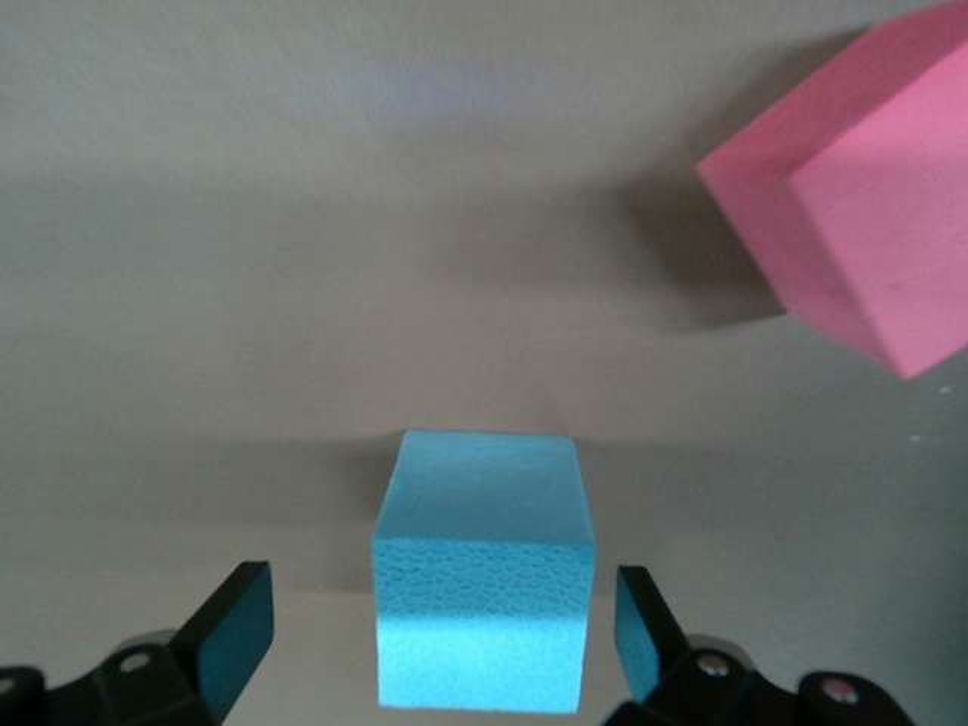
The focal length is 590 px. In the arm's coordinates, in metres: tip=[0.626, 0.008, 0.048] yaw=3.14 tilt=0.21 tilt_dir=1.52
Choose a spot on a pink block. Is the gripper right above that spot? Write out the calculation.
Pink block: pixel (841, 188)
Where the gripper would land: (449, 578)
Gap right in the image ≈ 0.087 m
Gap up in the image ≈ 0.104 m
Image right, in the arm's axes = (cos(yaw), sin(yaw)) = (cos(3.14), sin(3.14)) = (-1.000, 0.002)
Image up, in the arm's axes = (-sin(yaw), cos(yaw)) = (-0.002, -1.000)
Move = gap right · image right + gap up · image up = 0.087 · (-1.000, 0.002) + 0.104 · (-0.002, -1.000) = (-0.087, -0.104) m
New position = tip + move = (0.626, 0.008) + (-0.087, -0.104) = (0.539, -0.096) m
Length of the move = √((-0.087)² + (-0.104)²) = 0.136 m
Lined up (within 0.02 m)? 0.136 ≥ 0.02, so no
